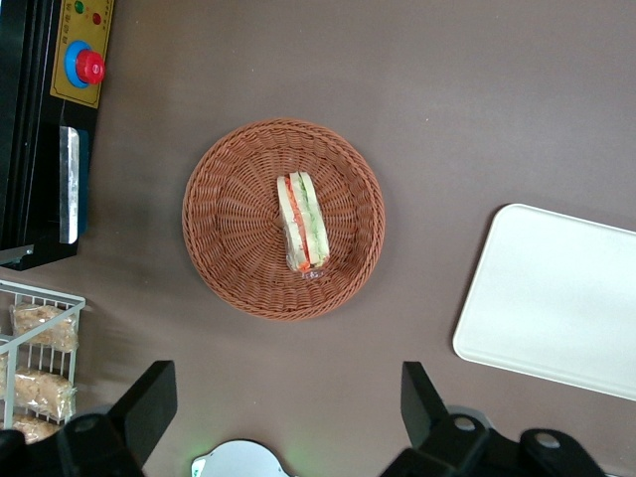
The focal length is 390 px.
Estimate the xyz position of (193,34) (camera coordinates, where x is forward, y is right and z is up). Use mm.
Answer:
(565, -188, 309)

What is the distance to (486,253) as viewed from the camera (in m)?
0.603

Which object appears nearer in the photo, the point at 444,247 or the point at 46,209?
the point at 46,209

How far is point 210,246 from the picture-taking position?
60.4 centimetres

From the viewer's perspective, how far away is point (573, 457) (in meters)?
0.090

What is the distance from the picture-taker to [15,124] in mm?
450

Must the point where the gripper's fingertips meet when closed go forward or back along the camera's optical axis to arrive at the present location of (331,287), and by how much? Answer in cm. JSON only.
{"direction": "forward", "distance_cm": 42.4}

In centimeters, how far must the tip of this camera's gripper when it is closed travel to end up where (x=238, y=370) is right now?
54.9

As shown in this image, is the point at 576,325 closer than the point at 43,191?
No

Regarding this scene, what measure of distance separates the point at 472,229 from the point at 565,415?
368 mm

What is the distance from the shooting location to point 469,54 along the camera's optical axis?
55.1 centimetres

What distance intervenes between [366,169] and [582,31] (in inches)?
14.20

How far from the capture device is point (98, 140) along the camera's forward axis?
1.975 feet

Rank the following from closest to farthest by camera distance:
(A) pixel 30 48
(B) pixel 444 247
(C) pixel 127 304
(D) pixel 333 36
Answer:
(A) pixel 30 48
(D) pixel 333 36
(B) pixel 444 247
(C) pixel 127 304

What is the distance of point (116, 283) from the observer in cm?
64.8

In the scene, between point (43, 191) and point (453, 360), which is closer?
point (43, 191)

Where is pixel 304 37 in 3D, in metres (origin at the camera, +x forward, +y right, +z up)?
(0.558, -0.024, 0.300)

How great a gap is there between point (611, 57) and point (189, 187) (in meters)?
0.630

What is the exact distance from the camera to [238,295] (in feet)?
1.964

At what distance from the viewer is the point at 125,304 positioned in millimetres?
656

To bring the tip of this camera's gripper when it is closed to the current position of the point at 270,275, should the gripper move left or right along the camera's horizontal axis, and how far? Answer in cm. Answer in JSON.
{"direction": "left", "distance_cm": 6.8}

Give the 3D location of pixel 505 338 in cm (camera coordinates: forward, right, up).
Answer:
(62.8, 30.2, -15.5)

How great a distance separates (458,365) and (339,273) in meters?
0.262

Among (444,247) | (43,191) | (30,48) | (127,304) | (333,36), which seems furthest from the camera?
(127,304)

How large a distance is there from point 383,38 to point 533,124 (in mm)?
254

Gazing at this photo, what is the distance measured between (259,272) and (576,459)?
1.818 feet

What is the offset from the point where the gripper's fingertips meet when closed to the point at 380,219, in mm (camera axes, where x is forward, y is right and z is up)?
(386, 96, 87)
